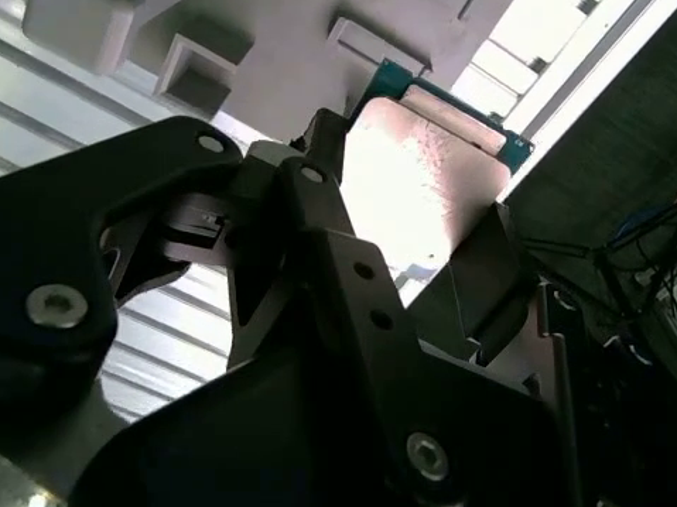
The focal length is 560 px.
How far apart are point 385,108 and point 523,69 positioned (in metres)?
0.21

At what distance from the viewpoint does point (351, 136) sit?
0.14 metres

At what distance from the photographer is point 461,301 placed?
15.0 centimetres

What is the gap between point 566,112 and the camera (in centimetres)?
31.9

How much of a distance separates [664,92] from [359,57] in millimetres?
1092

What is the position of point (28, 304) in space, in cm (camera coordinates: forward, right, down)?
(6.6, -3.5, 0.6)

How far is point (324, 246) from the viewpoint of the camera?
0.09 metres

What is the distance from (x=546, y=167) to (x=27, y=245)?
1295 millimetres

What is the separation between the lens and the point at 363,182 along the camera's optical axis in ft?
0.49

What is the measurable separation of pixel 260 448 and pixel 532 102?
11.87 inches

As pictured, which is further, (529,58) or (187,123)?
(529,58)

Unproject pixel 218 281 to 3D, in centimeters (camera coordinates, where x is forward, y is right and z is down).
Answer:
(42.3, -8.8, 2.0)

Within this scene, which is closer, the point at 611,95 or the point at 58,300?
the point at 58,300

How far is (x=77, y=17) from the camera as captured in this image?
6.62 inches

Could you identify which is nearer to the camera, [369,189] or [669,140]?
[369,189]

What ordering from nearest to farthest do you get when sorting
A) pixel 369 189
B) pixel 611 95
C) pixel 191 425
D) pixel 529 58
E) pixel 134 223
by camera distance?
pixel 191 425, pixel 134 223, pixel 369 189, pixel 529 58, pixel 611 95

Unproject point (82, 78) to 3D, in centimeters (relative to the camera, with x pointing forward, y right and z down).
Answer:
(33.5, -15.3, -10.5)

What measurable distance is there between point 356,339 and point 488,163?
0.08 meters

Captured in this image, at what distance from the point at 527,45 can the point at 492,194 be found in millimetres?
193

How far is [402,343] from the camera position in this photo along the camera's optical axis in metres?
0.08

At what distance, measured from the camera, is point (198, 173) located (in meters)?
0.10

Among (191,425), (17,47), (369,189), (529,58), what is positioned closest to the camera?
(191,425)

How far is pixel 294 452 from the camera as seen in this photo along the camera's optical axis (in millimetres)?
69
